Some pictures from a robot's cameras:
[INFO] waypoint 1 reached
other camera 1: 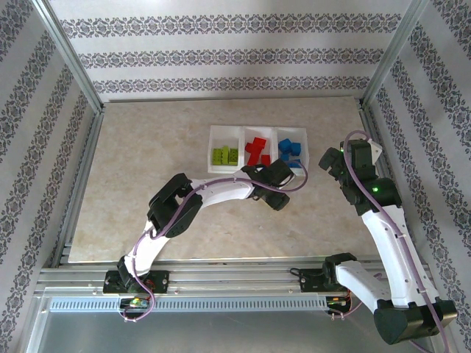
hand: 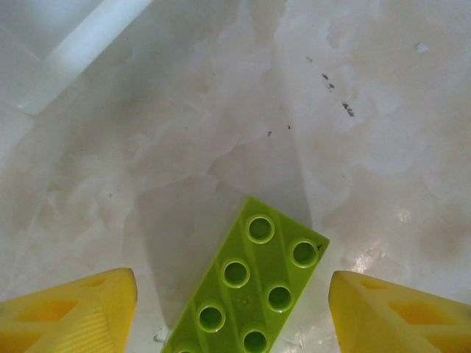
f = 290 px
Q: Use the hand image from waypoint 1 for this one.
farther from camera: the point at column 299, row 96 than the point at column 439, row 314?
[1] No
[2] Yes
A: 2
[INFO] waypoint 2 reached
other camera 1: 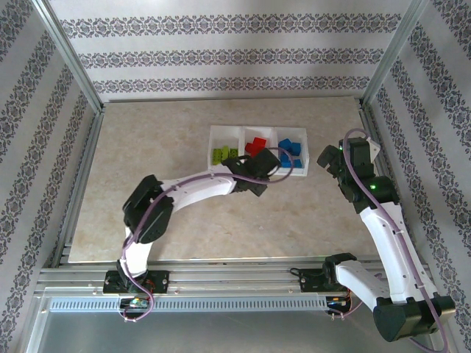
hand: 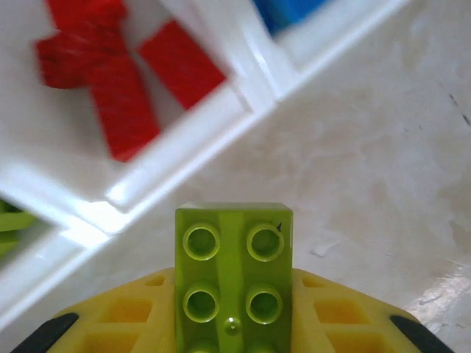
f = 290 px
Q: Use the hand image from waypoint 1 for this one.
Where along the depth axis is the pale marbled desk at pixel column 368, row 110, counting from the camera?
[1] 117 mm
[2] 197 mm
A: 1
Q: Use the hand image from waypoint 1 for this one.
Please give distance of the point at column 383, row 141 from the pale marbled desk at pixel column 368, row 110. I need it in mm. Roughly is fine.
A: 14 mm
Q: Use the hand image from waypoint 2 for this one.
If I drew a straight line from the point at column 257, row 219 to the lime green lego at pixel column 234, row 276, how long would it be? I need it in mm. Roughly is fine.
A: 17 mm
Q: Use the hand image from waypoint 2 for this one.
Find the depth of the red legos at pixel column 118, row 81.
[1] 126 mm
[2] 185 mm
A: 2
